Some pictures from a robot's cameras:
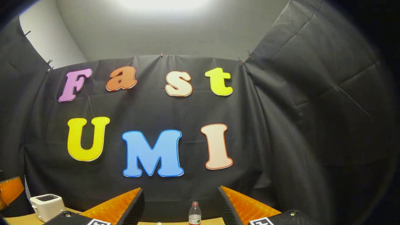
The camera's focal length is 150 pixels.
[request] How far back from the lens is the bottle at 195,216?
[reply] 19.6 in or so.
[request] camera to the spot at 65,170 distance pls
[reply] The depth is 21.9 in.
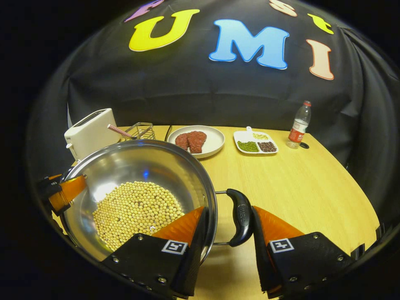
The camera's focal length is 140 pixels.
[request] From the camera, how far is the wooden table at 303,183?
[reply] Roughly 11.6 in from the viewpoint.
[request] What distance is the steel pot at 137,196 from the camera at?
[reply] 8.3 in.
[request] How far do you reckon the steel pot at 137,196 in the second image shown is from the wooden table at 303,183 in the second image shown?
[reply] It comes to 16.7 in.
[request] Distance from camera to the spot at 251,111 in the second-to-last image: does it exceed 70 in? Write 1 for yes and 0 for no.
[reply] 0
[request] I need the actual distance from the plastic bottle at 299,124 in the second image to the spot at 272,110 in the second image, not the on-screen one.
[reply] It's about 7.1 in.
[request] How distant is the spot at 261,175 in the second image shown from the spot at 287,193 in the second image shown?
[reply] Roughly 3.8 in in a straight line.
